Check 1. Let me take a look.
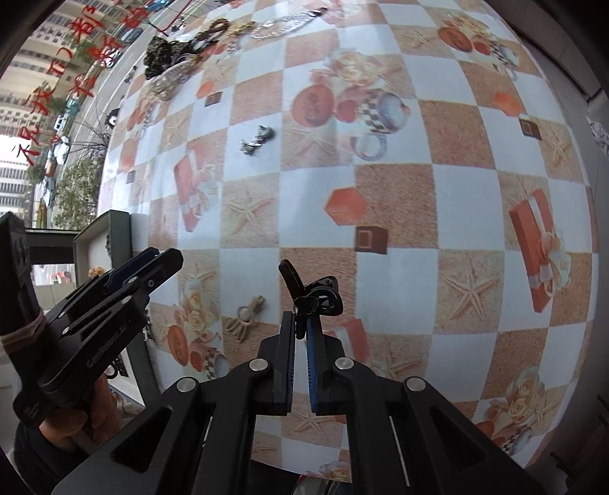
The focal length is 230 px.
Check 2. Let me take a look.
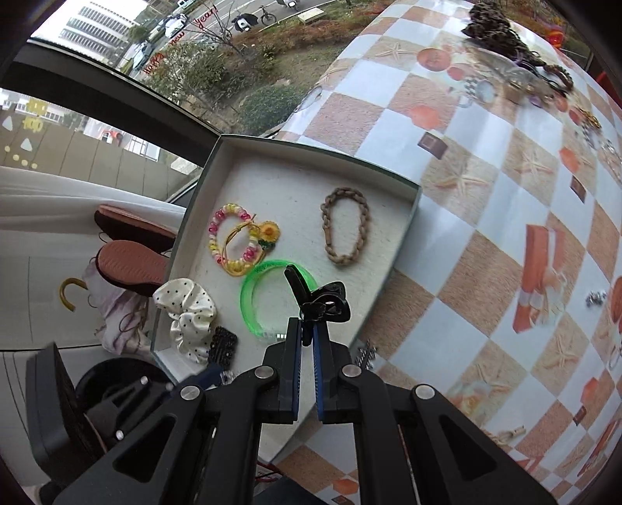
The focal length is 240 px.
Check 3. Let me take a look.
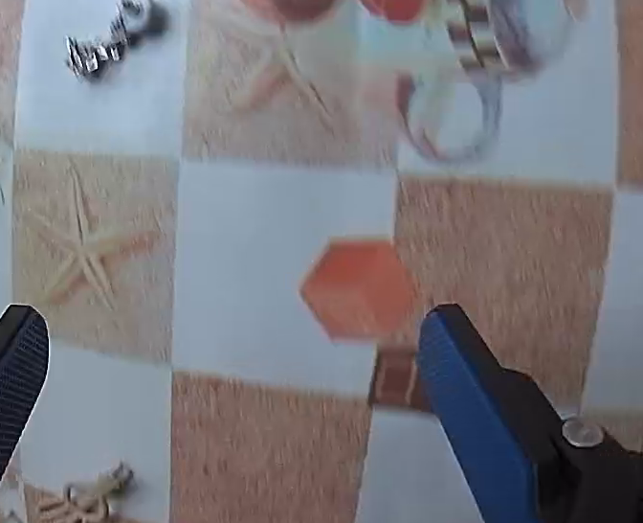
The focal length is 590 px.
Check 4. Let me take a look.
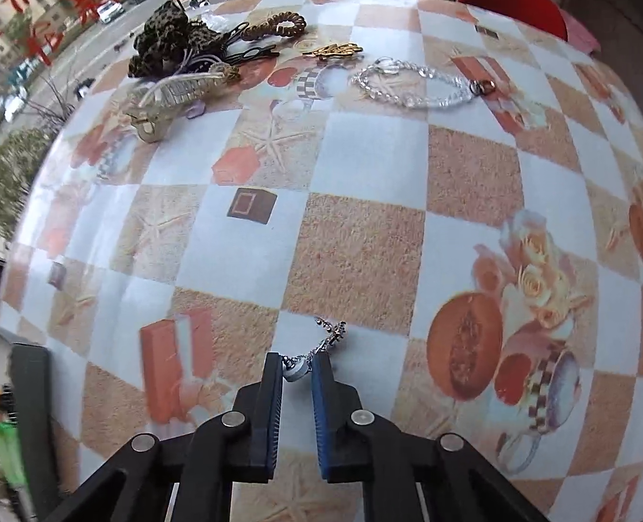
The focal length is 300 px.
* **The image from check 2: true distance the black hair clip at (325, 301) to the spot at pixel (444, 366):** 13.1 centimeters
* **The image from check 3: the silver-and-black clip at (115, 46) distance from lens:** 16.6 centimeters
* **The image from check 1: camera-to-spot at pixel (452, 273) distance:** 14.9 centimeters
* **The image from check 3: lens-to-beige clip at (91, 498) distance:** 19.5 centimeters
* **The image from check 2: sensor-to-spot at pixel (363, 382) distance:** 7.0 centimeters
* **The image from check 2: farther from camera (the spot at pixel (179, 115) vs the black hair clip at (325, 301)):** the spot at pixel (179, 115)
